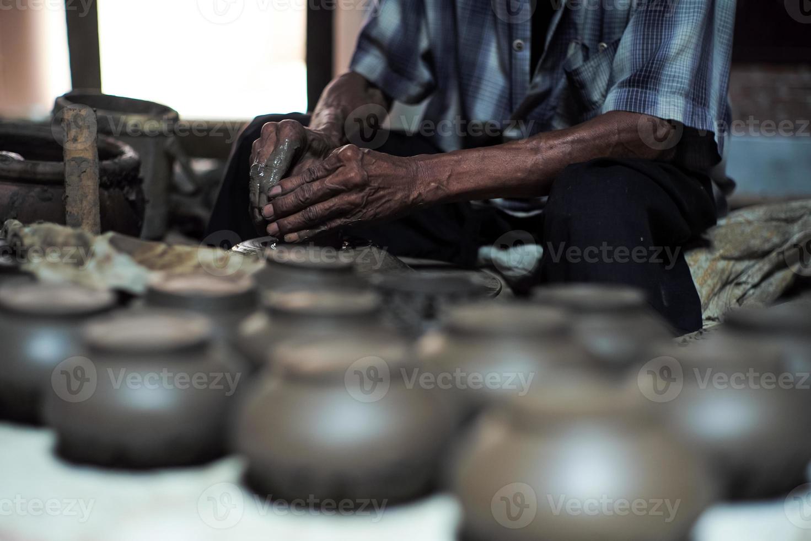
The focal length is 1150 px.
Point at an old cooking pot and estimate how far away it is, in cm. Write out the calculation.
Location: (342, 423)
Opposite edges: (239, 422), (452, 427)
Span in the image = sqrt((452 - 239)**2 + (427 - 422)**2) = 213 px
True span ~ 16.2 cm
Depth = focal length * true span / span in the image = 1150 * 16.2 / 213 = 87.5 cm
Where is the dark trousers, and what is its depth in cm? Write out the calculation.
Location: (569, 223)
Opposite edges: (220, 191), (711, 223)
Span in the image = sqrt((711 - 220)**2 + (223 - 191)**2) = 492 px
True span ~ 63.1 cm
Depth = focal length * true span / span in the image = 1150 * 63.1 / 492 = 147.5 cm
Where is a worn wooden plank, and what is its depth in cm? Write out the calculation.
Location: (81, 168)
Opposite edges: (78, 105), (84, 230)
Span in the image = sqrt((84 - 78)**2 + (230 - 105)**2) = 125 px
True span ~ 15.0 cm
Depth = focal length * true span / span in the image = 1150 * 15.0 / 125 = 138.0 cm
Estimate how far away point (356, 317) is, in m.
0.945
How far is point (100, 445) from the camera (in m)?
0.908
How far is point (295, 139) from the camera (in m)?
1.470
